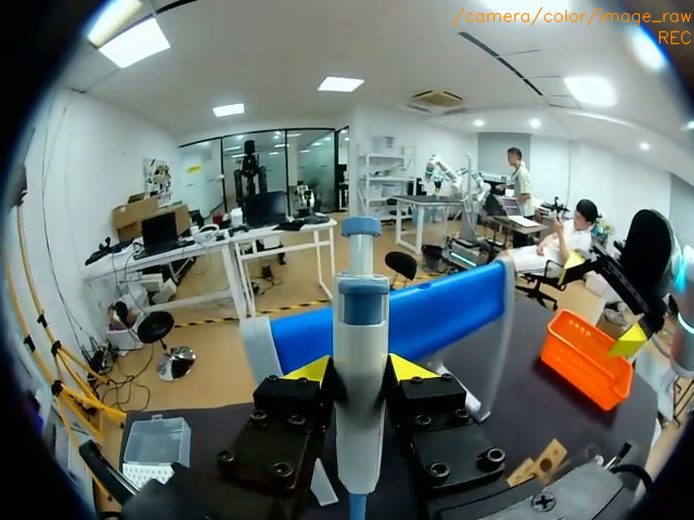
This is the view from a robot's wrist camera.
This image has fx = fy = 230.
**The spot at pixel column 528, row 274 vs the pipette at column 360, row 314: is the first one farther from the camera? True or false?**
True

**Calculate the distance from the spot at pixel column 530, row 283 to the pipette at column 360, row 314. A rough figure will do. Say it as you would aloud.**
Ten feet

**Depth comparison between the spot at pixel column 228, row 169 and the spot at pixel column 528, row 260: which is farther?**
The spot at pixel column 228, row 169

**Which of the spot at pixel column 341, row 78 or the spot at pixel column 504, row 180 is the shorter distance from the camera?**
The spot at pixel column 341, row 78

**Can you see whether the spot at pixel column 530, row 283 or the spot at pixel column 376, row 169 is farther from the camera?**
The spot at pixel column 376, row 169

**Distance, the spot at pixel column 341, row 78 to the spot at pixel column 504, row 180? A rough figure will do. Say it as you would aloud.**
Fifteen feet

